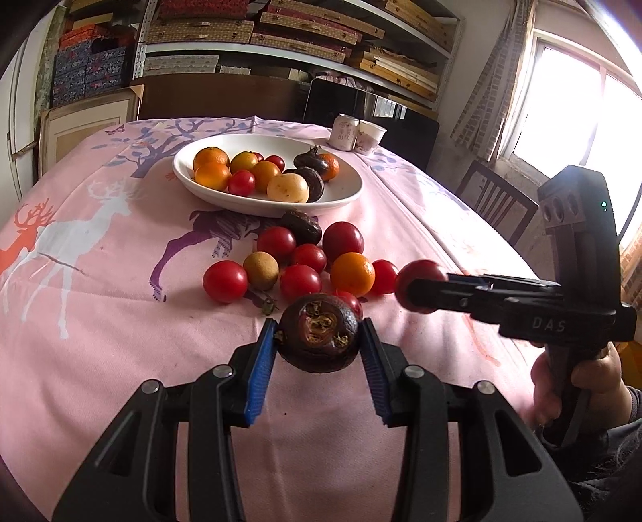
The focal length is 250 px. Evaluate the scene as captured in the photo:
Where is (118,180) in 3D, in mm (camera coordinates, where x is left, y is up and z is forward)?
(273, 115, 242)

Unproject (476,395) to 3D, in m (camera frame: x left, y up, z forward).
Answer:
(-0.052, -0.043, 0.060)

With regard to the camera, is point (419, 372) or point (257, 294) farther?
point (257, 294)

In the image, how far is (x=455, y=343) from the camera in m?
0.183

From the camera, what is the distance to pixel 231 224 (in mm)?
237

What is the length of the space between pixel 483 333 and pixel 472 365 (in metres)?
0.050

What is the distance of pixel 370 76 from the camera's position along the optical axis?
45.11 inches

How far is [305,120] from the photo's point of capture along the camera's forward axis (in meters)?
1.131

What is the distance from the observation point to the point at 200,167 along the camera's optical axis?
234mm

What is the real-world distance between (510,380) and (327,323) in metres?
0.192

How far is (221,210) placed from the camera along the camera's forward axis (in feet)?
0.814

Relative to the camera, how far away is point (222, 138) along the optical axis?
346 mm

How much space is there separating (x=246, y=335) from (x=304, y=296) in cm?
5.8

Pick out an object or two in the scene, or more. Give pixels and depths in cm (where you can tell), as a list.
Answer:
- can (343, 133): 54.7 cm
- white oval plate (345, 193)
- paper cup (371, 137): 55.7 cm
- longan (261, 269): 17.3 cm
- wooden chair (498, 201): 79.6 cm
- dark brown water chestnut (319, 333)

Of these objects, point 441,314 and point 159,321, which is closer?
point 159,321

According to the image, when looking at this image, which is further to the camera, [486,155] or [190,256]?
[486,155]

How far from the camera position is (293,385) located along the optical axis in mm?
133

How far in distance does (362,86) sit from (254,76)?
71.1 centimetres
